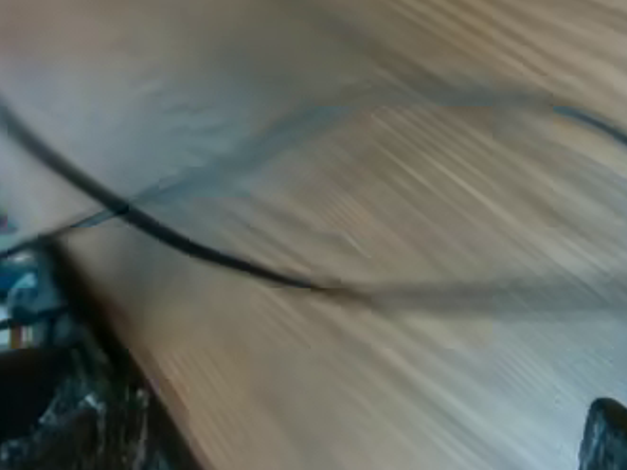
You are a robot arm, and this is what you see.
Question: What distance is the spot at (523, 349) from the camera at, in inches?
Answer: Approximately 9 in.

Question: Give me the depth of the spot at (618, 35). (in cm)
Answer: About 19 cm.

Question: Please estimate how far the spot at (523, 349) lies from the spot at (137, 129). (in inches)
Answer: Estimated: 12 in.

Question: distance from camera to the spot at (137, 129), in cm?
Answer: 44 cm from the camera.

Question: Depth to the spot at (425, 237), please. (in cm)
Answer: 26 cm from the camera.

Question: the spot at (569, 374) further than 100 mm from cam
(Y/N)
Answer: Y

